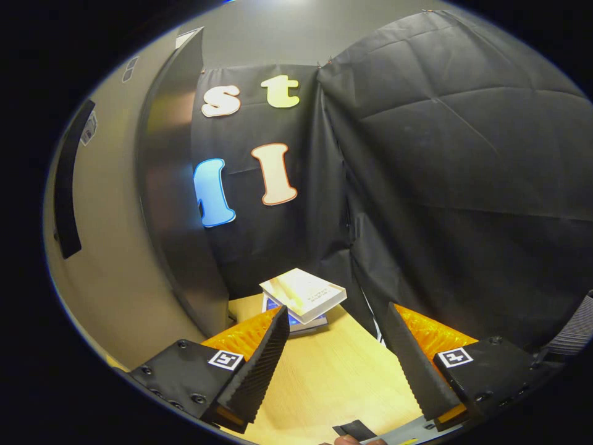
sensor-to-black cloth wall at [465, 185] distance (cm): 36.9
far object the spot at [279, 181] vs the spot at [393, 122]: spot at [279, 181]
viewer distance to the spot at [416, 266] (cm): 62.2
